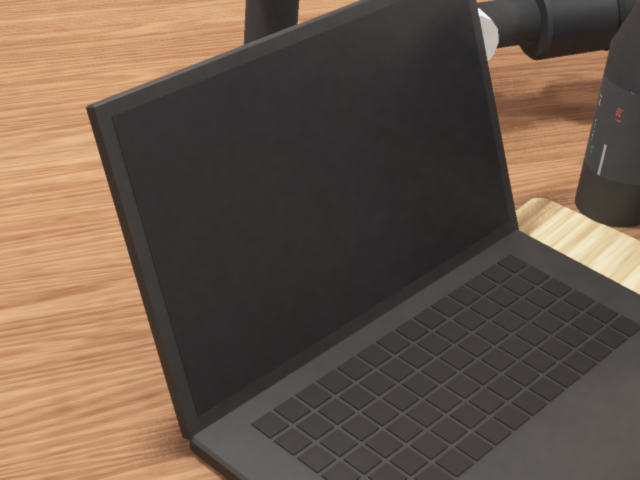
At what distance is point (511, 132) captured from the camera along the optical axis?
3.544 feet

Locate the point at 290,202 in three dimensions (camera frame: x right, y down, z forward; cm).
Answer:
(-1.8, -2.3, 76.9)

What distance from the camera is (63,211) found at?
3.048 ft

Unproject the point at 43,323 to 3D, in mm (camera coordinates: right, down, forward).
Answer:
(-182, 55, 821)

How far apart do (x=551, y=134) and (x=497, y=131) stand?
188mm

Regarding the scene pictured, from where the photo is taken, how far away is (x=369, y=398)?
766 millimetres

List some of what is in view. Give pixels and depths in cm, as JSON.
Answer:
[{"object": "laptop", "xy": [363, 264], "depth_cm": 81.9}]

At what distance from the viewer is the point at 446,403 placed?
2.517 feet

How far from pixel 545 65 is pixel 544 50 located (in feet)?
0.502

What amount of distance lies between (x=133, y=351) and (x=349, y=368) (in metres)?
0.141

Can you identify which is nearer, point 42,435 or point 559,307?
point 42,435

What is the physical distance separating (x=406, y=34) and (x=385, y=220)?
0.410 feet

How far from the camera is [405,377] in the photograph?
78.6 cm

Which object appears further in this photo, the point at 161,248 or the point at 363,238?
the point at 363,238

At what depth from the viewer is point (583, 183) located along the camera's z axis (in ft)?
3.192

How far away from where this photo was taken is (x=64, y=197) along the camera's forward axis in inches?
37.19

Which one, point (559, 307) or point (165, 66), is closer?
point (559, 307)

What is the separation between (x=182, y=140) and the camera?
707 millimetres
